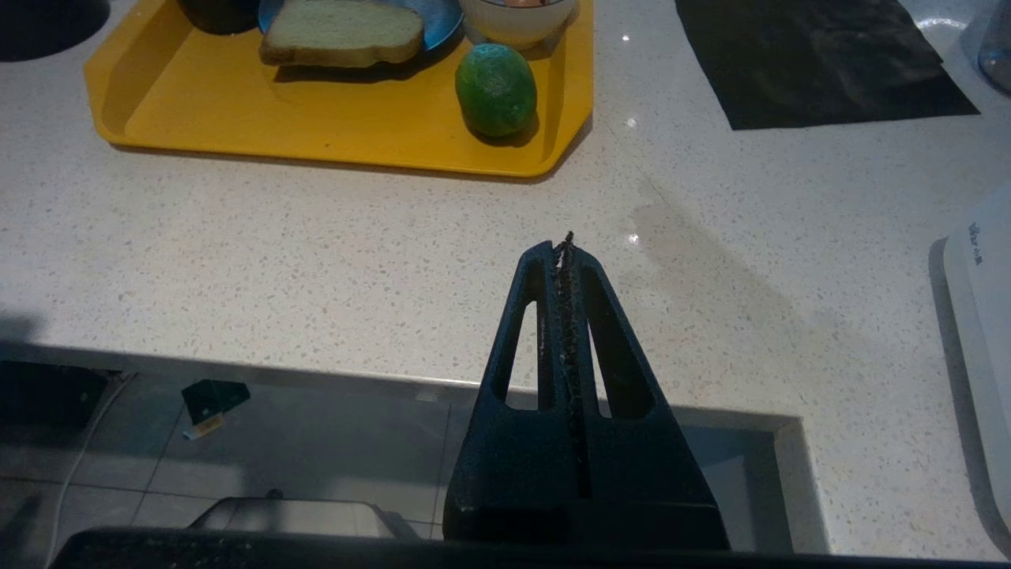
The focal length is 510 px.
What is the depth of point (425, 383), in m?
0.33
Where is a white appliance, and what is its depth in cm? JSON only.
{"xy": [977, 247], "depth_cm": 33.7}
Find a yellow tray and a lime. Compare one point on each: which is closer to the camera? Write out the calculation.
Yellow tray: pixel (184, 89), depth ≈ 45.6 cm
Lime: pixel (496, 88), depth ≈ 37.2 cm
Depths: 37.2 < 45.6
Answer: lime
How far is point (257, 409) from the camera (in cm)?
120.1
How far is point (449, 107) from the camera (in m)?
0.45
